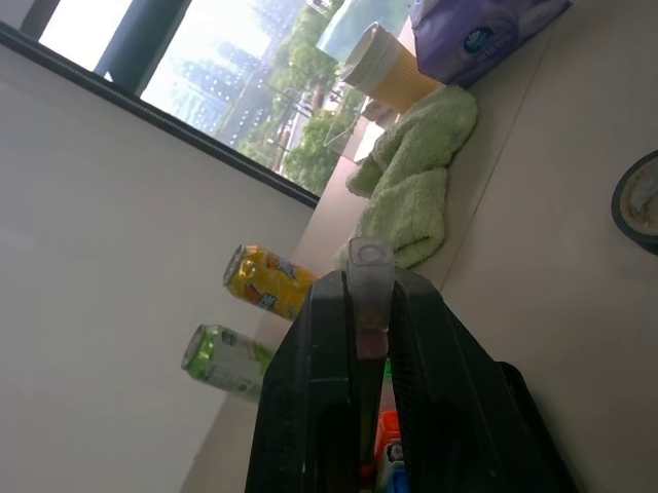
Prompt: depth from camera for the black pen located at x=369, y=298
(Unit: mm)
Response: 90 millimeters.

Prompt: distance from camera to the spot at x=446, y=224 in mm?
Response: 320 millimeters.

Prompt: Give the depth of the spot at x=518, y=66 relative to the camera. (Unit: mm)
Response: 333 millimeters.

Prompt: Tell me if the spot at x=434, y=273 is beyond 130 millimeters from the camera. Reply YES or NO.
Response: YES.

Prompt: Estimate how far from the lens the spot at x=371, y=330 is. (Unit: mm)
Response: 93 millimeters.

Prompt: The spot at x=424, y=225 is less than 160 millimeters from camera, true? Reply YES or NO.
Response: NO.

Prompt: Tell me if the spot at x=372, y=72 is farther away than the spot at x=405, y=309. Reply YES or NO.
Response: YES.

